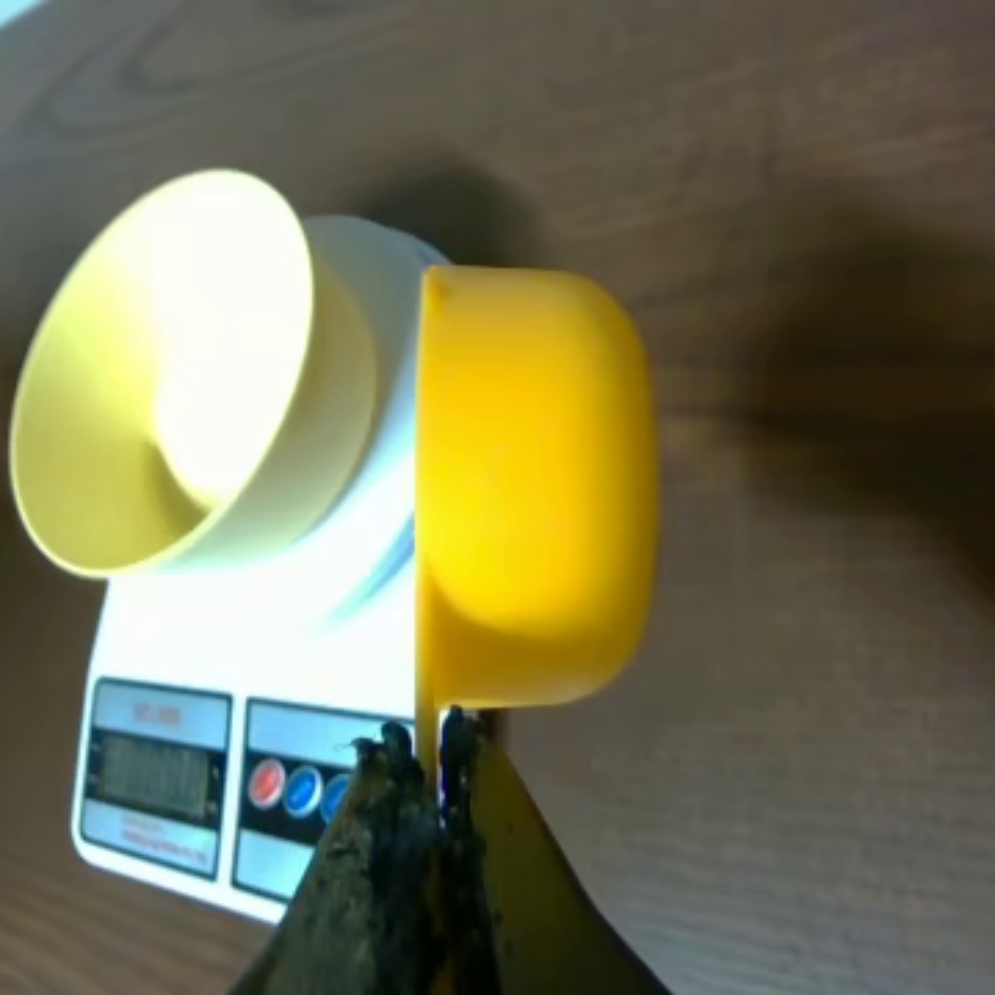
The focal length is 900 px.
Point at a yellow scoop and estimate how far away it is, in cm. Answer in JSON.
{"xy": [534, 451], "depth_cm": 10.2}
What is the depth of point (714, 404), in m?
0.243
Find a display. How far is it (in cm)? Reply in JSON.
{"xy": [153, 772], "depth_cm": 29.1}
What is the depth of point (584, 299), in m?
0.113
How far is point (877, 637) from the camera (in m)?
0.204
